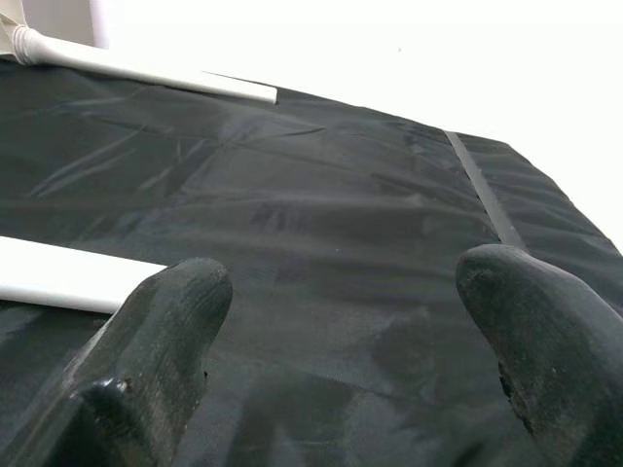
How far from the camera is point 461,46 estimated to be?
23.63 inches

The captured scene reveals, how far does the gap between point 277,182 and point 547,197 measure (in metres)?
0.301

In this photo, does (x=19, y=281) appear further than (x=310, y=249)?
No

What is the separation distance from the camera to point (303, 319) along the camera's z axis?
19.1cm

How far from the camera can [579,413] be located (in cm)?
6.1

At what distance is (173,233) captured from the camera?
23.4cm

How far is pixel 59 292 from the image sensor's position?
6.50 inches

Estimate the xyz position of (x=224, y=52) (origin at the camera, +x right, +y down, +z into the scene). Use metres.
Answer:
(-0.141, -0.296, 0.665)

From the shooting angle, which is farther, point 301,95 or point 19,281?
point 301,95

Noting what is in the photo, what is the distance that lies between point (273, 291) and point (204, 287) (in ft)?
0.408

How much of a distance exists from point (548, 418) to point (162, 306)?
2.79 inches

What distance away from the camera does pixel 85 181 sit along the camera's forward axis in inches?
10.66

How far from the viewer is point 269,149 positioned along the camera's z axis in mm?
401

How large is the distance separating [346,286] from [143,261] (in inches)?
4.25

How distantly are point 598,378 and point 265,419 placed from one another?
116mm

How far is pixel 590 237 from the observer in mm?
344

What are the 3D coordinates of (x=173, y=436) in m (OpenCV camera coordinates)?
(-0.024, 0.038, 0.070)

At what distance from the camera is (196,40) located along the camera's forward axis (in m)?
0.666

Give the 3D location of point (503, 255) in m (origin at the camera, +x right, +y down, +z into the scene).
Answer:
(0.042, 0.006, 0.083)

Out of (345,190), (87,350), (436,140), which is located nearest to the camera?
(87,350)

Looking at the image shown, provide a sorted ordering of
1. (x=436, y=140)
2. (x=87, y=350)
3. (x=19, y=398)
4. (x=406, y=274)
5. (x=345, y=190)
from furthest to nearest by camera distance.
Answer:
(x=436, y=140)
(x=345, y=190)
(x=406, y=274)
(x=19, y=398)
(x=87, y=350)

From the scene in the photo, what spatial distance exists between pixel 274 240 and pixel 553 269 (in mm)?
184

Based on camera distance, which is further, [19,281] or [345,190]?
[345,190]
